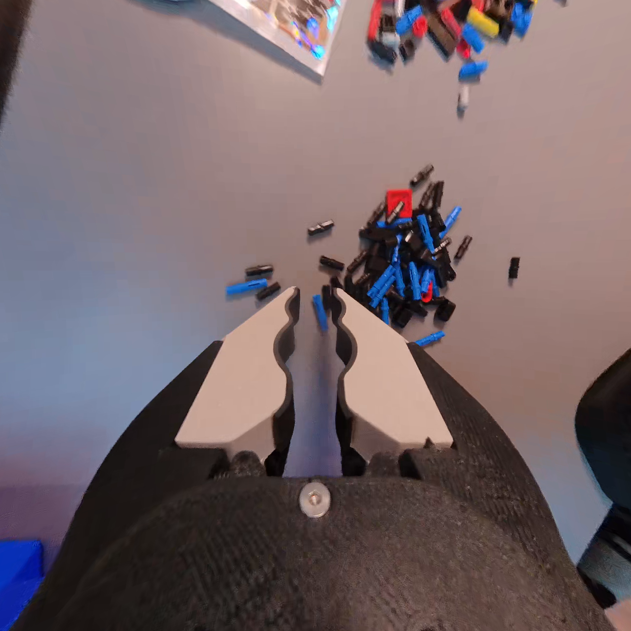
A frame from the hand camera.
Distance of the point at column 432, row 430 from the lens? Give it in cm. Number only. 6.7
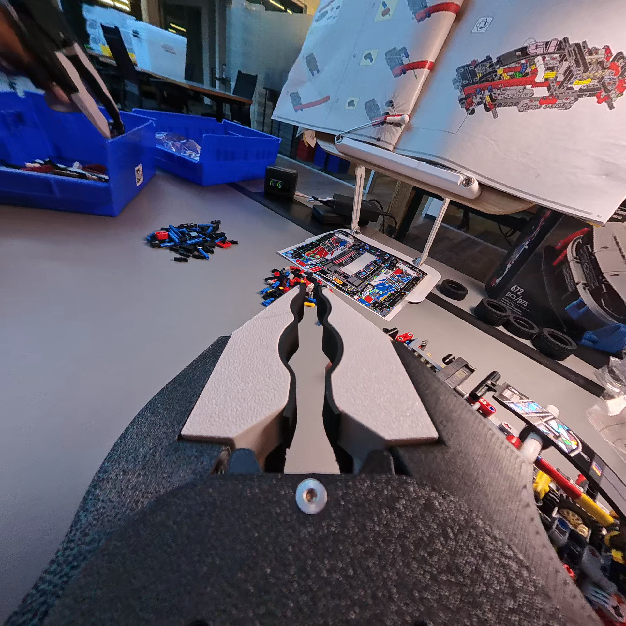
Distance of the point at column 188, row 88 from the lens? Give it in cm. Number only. 255.2
